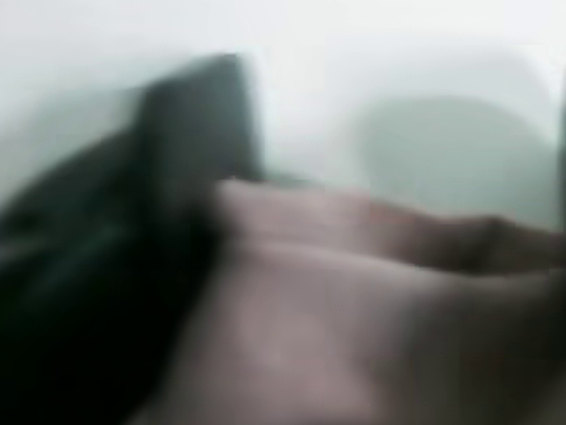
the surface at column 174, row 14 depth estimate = 13 cm.
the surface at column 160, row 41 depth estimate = 13 cm.
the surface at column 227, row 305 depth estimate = 10 cm.
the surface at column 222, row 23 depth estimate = 13 cm.
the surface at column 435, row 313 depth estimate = 10 cm.
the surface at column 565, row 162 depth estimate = 11 cm.
